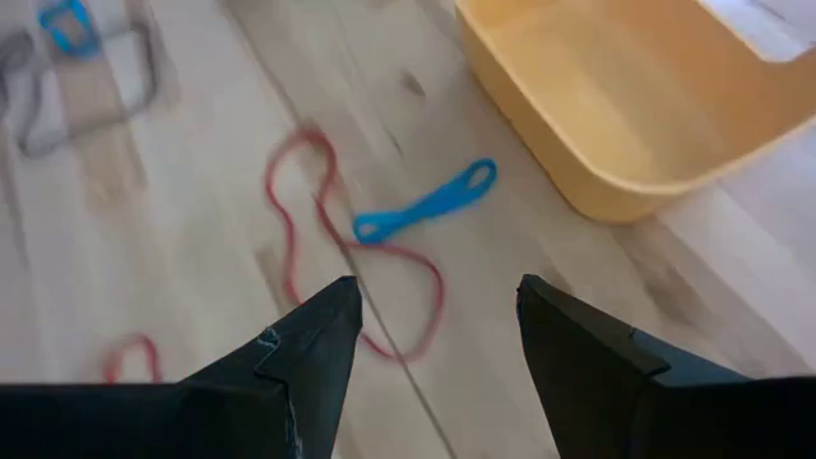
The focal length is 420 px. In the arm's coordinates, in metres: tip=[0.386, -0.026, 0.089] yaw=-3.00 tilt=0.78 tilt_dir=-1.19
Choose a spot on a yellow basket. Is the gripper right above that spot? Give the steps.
Yellow basket: pixel (641, 101)
Spot straight below the gripper: (473, 341)
Gap right in the picture ~ 0.095 m
Gap up in the picture ~ 0.119 m
Picture right, in the arm's axes = (cos(yaw), sin(yaw)) = (cos(-3.00), sin(-3.00)) = (-0.990, -0.141)
Picture up, in the arm's axes = (-sin(yaw), cos(yaw)) = (0.141, -0.990)
Move = gap right * picture right + gap up * picture up = 0.095 * (-0.990, -0.141) + 0.119 * (0.141, -0.990) = (-0.077, -0.131) m
Target = tip + move = (0.386, -0.026) + (-0.077, -0.131) = (0.309, -0.157) m
Length of the move = sqrt((-0.077)**2 + (-0.131)**2) = 0.152 m
Lined up (within 0.02 m)? 0.152 >= 0.02, so no
